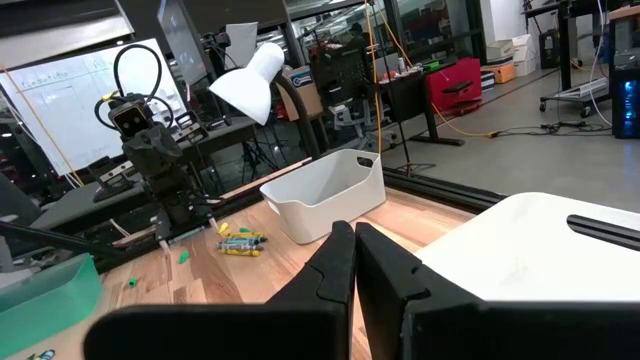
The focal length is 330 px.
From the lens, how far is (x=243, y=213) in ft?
2.377

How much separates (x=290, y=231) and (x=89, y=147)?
118.69 inches

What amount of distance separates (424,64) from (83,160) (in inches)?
125.60

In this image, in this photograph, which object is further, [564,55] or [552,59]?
[552,59]

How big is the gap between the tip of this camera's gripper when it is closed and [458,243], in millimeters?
207

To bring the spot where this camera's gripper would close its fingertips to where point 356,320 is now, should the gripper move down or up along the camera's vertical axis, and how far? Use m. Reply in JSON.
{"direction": "down", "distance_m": 0.126}

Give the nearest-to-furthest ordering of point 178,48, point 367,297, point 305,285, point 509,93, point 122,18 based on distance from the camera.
point 305,285 < point 367,297 < point 178,48 < point 122,18 < point 509,93

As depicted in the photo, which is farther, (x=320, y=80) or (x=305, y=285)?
(x=320, y=80)

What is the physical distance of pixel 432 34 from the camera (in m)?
4.498

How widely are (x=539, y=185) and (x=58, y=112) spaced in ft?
11.940

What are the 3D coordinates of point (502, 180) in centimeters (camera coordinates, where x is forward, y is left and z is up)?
(224.1, -122.7, -0.2)

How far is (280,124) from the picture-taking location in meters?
3.096

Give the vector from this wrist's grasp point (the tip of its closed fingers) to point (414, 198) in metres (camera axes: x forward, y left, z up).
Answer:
(0.436, -0.138, -0.012)

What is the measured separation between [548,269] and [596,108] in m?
3.203

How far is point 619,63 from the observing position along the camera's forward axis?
219.0cm

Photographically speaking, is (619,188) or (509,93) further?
(509,93)

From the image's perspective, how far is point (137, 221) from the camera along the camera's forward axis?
1068 mm

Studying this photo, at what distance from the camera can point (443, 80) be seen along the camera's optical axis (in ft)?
12.910

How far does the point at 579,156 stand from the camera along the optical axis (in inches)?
87.20

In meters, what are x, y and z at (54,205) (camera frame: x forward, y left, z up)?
(1.173, 0.995, -0.093)

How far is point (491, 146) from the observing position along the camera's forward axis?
9.363ft

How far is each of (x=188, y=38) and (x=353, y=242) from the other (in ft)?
4.029

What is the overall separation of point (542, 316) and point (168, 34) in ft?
5.008

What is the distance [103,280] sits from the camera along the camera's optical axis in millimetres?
614

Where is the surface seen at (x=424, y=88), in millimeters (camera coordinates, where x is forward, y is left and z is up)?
(3268, -995, 927)

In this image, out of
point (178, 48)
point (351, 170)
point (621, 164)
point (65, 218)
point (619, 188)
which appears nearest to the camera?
point (351, 170)

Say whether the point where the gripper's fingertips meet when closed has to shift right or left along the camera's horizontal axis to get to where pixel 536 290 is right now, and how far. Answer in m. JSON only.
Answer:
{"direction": "right", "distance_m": 0.183}
